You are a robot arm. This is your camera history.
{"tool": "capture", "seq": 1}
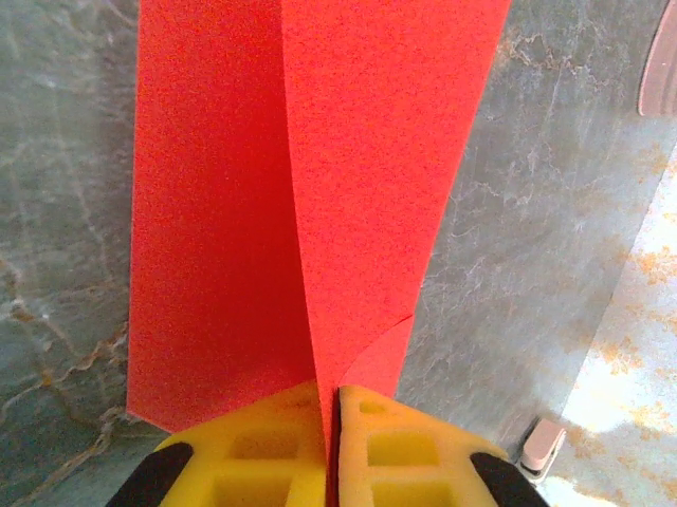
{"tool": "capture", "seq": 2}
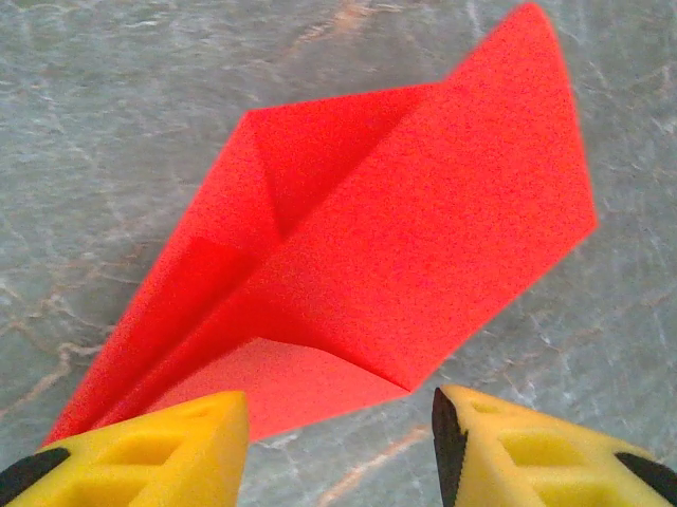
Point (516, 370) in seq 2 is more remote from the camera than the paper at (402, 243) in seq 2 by 5 centimeters.
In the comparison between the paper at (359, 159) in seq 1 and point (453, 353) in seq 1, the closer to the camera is the paper at (359, 159) in seq 1.
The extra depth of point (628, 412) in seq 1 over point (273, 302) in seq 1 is 50 centimeters.
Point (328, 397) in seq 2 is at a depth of 15 centimeters.
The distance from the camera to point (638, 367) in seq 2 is 22 centimeters.
